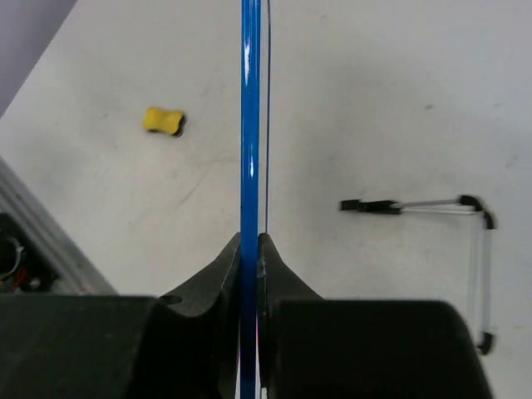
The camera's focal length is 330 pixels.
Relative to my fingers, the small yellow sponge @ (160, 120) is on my left.
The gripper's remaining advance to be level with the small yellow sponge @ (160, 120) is 14.0 in.
